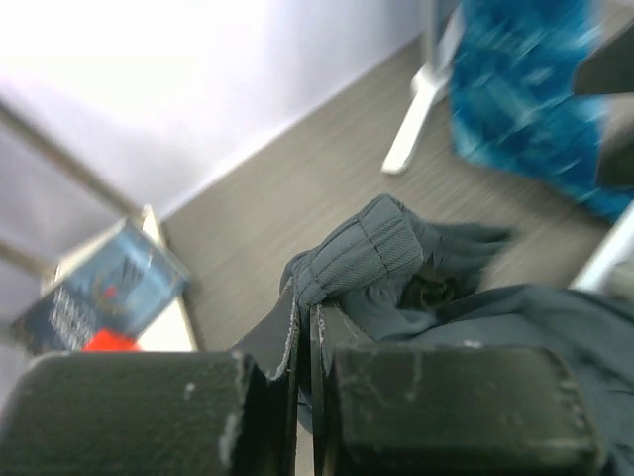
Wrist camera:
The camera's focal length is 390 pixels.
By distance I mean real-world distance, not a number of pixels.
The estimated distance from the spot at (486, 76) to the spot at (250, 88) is 37.1 centimetres.
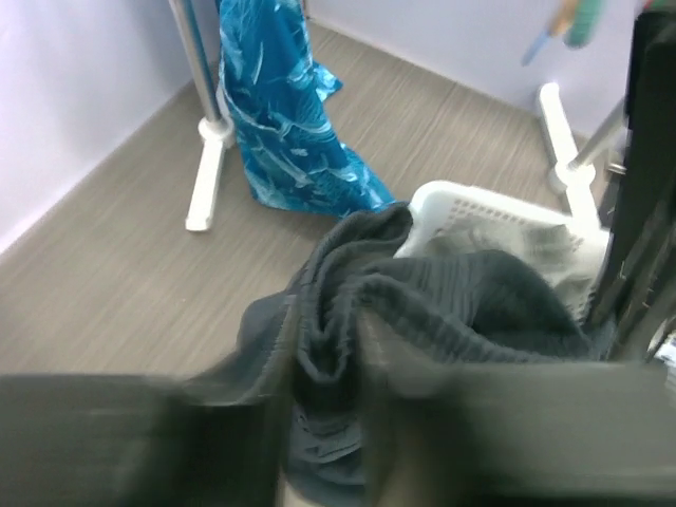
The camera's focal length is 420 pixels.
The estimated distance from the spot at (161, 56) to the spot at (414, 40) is 45.2 centimetres.
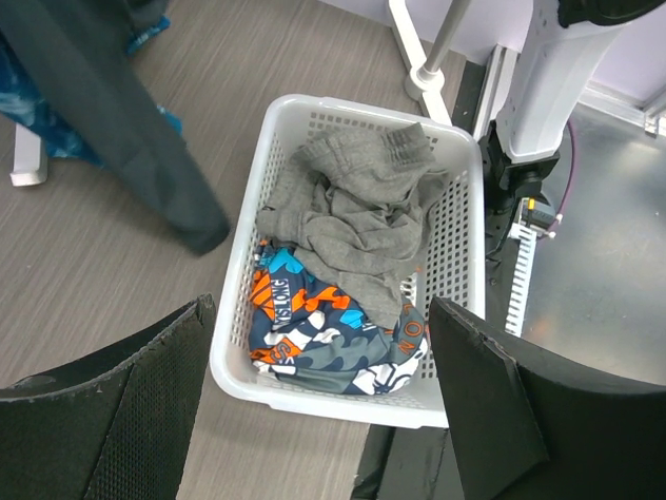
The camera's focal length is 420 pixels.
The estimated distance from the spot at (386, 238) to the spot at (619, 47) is 55.3 centimetres.
